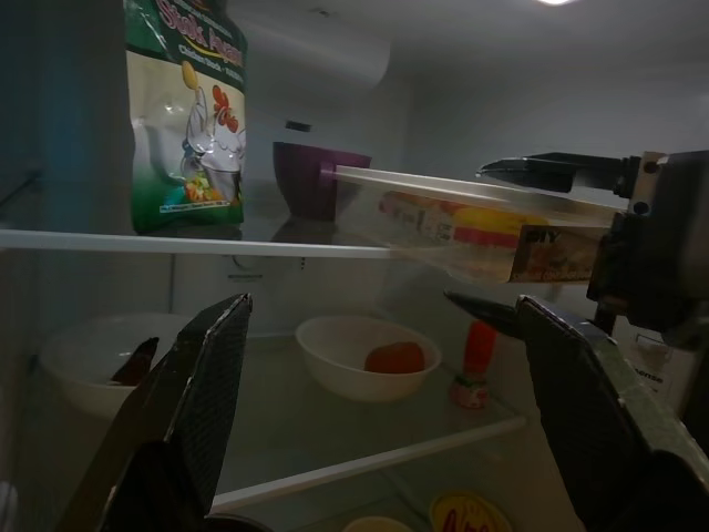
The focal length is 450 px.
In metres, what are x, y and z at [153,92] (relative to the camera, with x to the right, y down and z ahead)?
(-0.115, -0.100, 0.252)

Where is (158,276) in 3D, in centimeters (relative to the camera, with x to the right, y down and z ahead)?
(-23.4, 1.1, 52.9)

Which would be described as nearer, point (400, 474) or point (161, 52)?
point (161, 52)

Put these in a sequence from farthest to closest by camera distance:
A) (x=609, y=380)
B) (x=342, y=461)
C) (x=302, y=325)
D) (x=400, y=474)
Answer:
(x=400, y=474)
(x=302, y=325)
(x=342, y=461)
(x=609, y=380)

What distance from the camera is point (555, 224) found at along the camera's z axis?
0.810ft

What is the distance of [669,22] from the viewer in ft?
1.07

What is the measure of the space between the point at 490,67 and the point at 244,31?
0.870ft

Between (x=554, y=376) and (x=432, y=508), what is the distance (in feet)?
1.60

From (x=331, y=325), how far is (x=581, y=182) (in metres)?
0.37

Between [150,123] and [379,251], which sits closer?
[150,123]

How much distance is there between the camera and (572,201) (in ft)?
0.77

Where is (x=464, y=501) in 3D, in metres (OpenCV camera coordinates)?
(0.127, 0.272, 0.512)

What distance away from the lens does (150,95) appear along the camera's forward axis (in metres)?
0.25

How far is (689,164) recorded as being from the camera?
5.52 inches

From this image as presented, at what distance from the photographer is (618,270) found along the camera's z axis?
6.98 inches

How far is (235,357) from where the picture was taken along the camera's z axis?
0.301 feet

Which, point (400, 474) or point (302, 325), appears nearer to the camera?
point (302, 325)

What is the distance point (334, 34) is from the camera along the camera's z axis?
433 millimetres

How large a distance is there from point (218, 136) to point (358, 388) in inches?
10.49

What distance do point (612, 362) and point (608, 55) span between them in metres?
0.41

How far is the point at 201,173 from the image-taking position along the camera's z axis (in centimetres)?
28.7

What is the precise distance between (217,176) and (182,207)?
0.04 m

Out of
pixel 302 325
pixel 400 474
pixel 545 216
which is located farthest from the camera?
pixel 400 474
